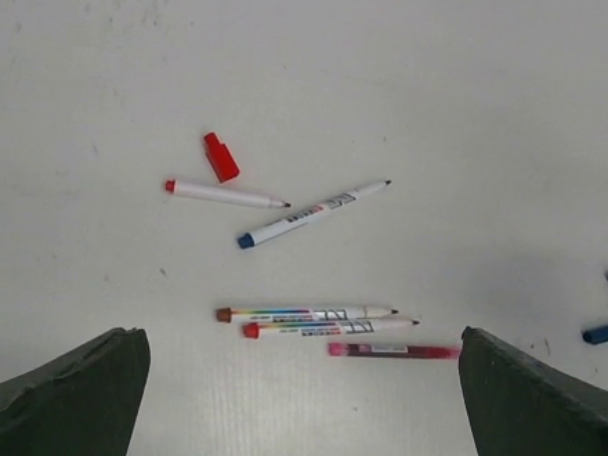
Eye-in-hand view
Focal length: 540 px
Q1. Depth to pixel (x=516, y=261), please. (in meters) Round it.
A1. 0.46 m

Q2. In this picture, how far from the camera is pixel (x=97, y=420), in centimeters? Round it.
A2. 11 cm

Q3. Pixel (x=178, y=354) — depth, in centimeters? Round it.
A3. 34 cm

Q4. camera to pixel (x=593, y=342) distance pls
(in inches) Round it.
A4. 18 in

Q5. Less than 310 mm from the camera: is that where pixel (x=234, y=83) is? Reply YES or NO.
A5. NO

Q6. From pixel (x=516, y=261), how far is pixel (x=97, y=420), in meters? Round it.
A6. 0.42 m

